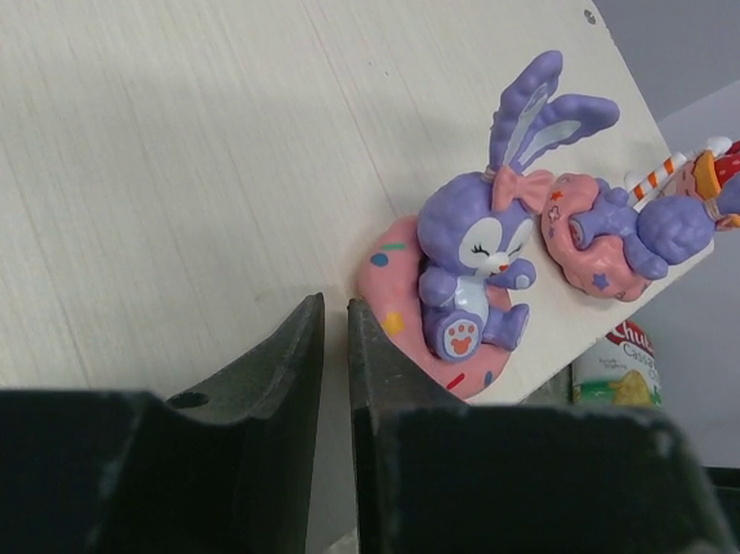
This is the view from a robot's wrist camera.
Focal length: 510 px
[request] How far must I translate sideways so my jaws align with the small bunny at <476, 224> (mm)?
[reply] Best guess: 39 mm to the right.
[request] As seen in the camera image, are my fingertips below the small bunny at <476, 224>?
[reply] Yes.
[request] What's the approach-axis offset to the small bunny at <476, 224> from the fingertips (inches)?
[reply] 0.5 in more.
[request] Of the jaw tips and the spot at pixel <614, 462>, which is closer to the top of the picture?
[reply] The jaw tips are nearer the top of the picture than the spot at pixel <614, 462>.
